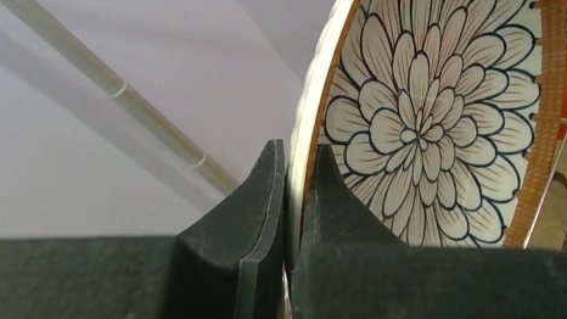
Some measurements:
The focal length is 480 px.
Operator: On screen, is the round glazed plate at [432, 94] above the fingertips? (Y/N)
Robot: Y
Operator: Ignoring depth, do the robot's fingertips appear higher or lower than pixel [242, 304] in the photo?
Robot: higher
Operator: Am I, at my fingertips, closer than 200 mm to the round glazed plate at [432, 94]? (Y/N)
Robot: Y
